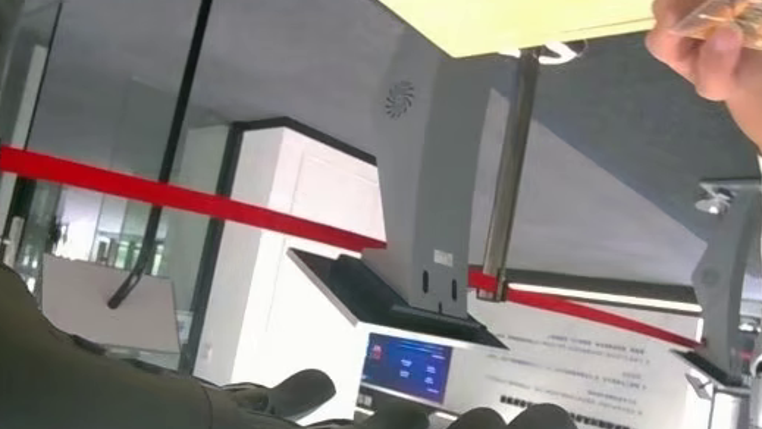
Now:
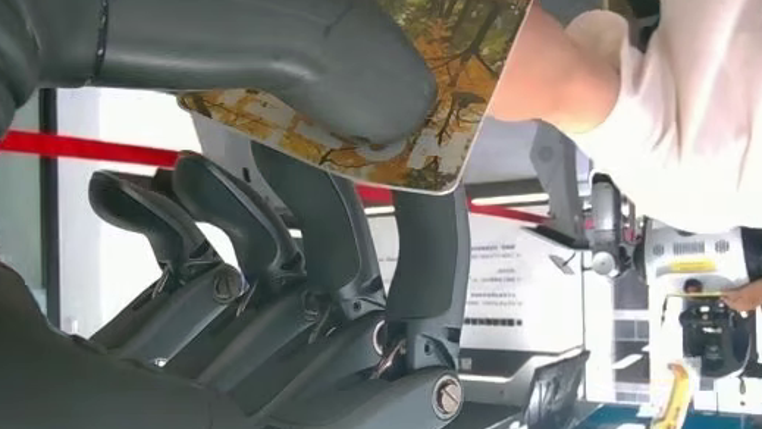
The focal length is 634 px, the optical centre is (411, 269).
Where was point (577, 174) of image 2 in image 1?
[741, 307]
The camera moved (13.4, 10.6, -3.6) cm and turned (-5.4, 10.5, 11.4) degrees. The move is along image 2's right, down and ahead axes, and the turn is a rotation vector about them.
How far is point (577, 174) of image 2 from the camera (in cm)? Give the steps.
Match in image 1: (741, 307)
Lens distortion: small
With the camera's turn undone = (741, 307) rotated by (5.4, -10.5, -11.4) degrees = (601, 196)
Disparity in x = 601 - 577 = 24 px
Pixels from centre = 601 - 411 = 190 px
Depth = (focal length × move right - pixels from centre × move ahead) / disparity = (634 × 13.4 - 190 × (-3.6)) / 24 = (8495.6 - (-684)) / 24 = 9179.6 / 24 = 382.5 cm
